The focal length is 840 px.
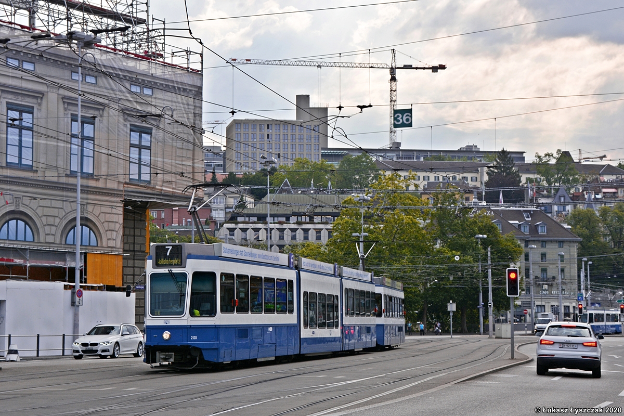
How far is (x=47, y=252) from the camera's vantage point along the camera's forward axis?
37594 millimetres

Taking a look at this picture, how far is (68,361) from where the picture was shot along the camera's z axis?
29.1 meters

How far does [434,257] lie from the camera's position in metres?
74.3

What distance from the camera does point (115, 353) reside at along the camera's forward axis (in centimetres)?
3050

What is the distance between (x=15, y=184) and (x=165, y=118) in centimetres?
944

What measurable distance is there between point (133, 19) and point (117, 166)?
31.4 ft

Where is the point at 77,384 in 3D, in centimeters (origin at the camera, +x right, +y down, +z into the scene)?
(-495, 372, 1767)

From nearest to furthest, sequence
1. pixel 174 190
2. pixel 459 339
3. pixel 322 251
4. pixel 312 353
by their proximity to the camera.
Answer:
pixel 312 353
pixel 174 190
pixel 459 339
pixel 322 251

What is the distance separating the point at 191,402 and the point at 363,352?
2370 cm

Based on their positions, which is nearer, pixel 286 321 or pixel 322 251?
pixel 286 321

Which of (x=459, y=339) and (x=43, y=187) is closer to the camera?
(x=43, y=187)

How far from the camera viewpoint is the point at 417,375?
20.7 m

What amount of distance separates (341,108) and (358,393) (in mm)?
19871

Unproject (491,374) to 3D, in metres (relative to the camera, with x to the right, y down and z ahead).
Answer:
(4.55, 4.20, 21.20)

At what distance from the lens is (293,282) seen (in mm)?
25531

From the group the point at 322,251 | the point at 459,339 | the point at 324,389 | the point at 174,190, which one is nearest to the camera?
the point at 324,389

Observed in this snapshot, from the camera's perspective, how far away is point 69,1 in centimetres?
4309

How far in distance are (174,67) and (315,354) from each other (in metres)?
19.8

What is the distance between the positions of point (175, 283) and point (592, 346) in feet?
34.1

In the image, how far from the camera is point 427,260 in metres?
73.4

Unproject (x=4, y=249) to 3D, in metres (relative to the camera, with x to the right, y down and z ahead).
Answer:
(-13.09, 1.76, 35.72)

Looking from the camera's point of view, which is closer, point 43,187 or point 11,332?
point 11,332

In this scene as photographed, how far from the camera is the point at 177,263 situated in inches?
813
